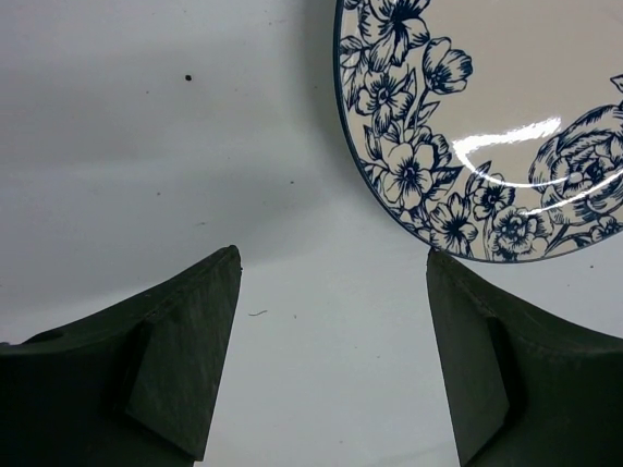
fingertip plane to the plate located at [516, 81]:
83 mm
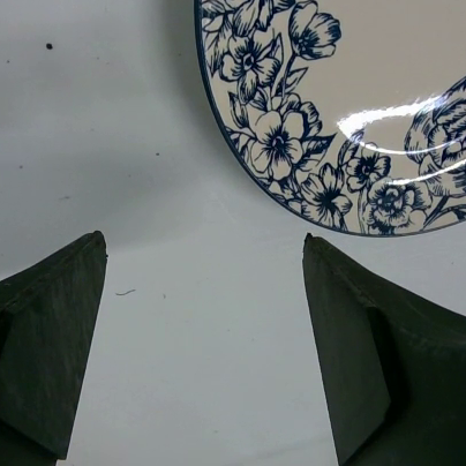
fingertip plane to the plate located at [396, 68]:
88 mm
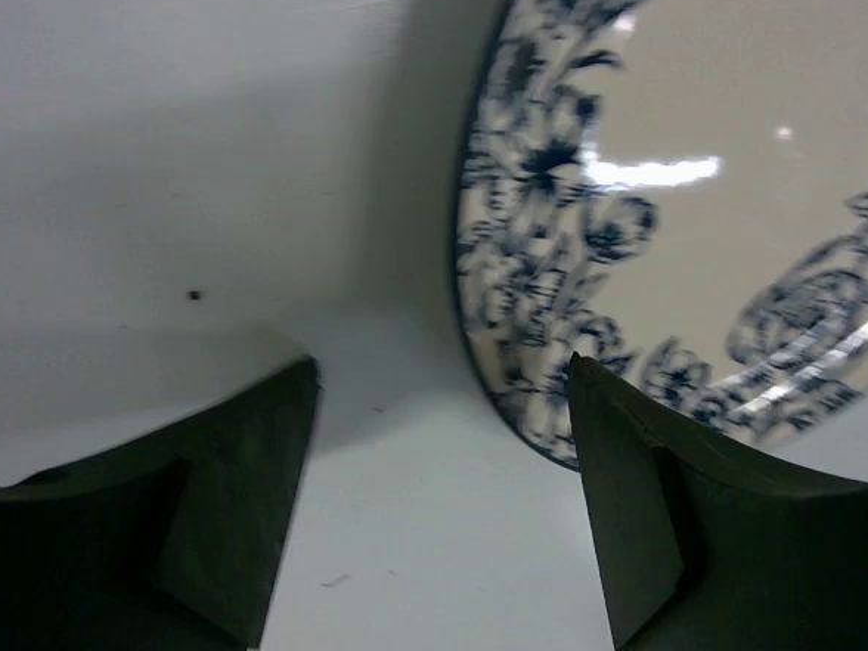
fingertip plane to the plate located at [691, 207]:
39 mm
